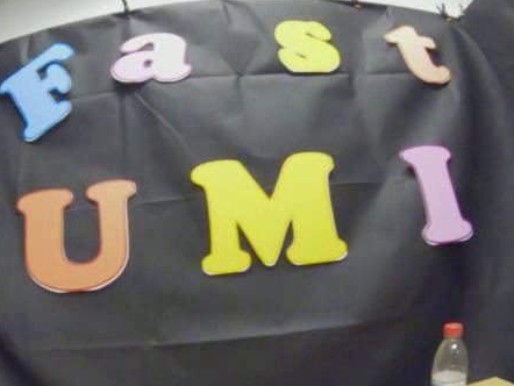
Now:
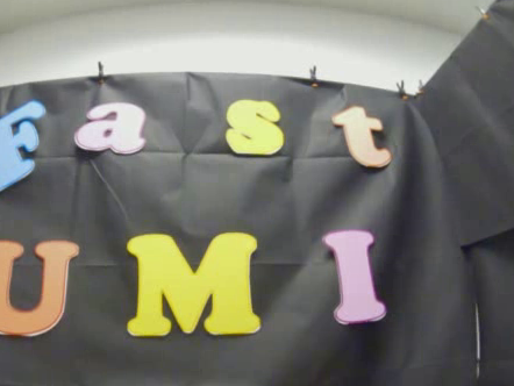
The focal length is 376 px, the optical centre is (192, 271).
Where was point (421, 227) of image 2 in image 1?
[491, 145]
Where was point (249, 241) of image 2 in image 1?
[324, 160]
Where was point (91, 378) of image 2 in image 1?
[171, 329]
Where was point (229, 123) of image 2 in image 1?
[280, 43]
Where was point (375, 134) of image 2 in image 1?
[429, 51]
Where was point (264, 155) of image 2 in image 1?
[323, 72]
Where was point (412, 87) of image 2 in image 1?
[453, 10]
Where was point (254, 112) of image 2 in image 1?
[303, 31]
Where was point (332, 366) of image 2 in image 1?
[425, 293]
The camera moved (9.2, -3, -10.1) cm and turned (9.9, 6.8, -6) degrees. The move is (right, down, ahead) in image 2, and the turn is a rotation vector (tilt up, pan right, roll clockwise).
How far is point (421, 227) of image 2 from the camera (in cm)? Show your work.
Same point in image 1: (491, 145)
Lens distortion: too large to triangulate
Depth ≈ 105.2 cm
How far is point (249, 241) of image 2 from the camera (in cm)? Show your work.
Same point in image 1: (324, 160)
Lens distortion: too large to triangulate
Depth ≈ 107.1 cm
